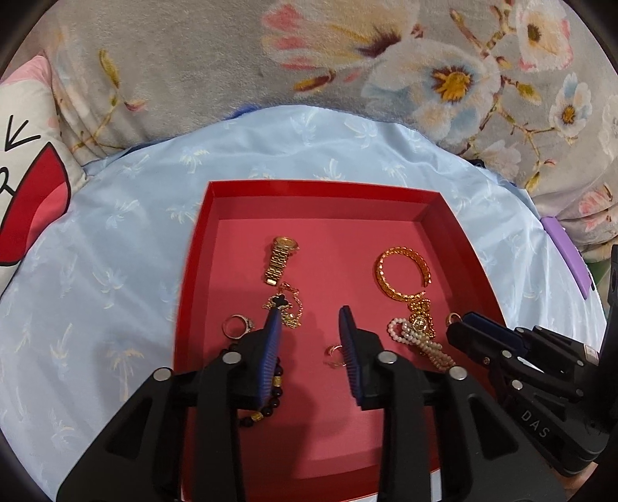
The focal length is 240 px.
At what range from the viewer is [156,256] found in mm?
189

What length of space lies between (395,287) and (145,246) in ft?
0.796

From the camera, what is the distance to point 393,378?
0.217 feet

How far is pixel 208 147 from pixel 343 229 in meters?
0.203

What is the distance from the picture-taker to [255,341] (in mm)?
87

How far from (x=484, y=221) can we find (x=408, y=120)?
0.608 ft

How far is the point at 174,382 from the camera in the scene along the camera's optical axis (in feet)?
0.204

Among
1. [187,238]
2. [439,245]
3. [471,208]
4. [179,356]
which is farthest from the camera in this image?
[471,208]

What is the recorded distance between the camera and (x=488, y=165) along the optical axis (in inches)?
14.06

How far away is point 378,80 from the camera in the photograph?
0.246 m

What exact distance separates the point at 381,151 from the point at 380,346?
28.2cm

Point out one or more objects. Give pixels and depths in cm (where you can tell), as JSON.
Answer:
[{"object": "red cardboard tray", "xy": [321, 189], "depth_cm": 21.6}, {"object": "small gold hoop earring", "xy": [335, 354]}]

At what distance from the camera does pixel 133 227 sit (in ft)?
0.648

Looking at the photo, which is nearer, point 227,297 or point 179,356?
point 179,356

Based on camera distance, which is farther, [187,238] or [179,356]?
[187,238]

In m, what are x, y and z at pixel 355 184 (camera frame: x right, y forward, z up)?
(0.043, 0.216, 0.062)

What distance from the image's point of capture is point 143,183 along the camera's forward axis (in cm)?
22.8

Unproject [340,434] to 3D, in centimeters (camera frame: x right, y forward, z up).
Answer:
(2.1, 12.9, -12.9)
